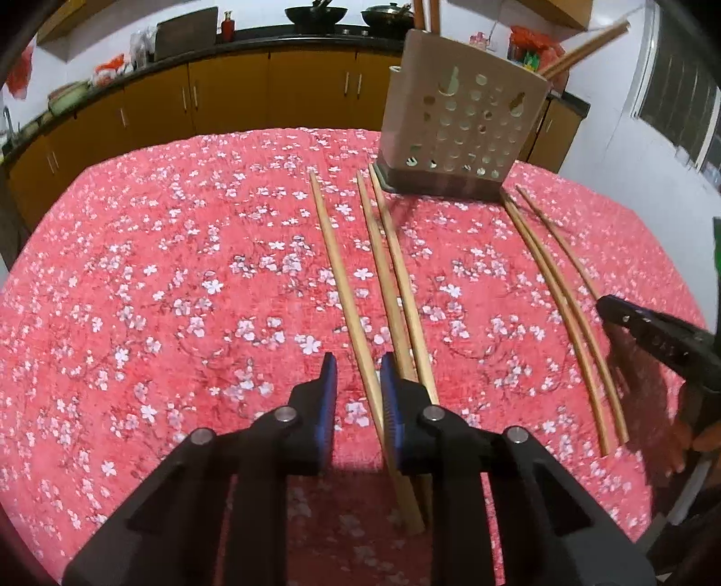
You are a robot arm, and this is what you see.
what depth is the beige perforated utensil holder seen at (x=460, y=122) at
0.178 meters
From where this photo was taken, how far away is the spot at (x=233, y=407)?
0.109 meters
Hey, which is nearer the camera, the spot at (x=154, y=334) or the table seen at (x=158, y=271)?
the spot at (x=154, y=334)
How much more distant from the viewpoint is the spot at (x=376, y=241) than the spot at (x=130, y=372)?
0.074 meters
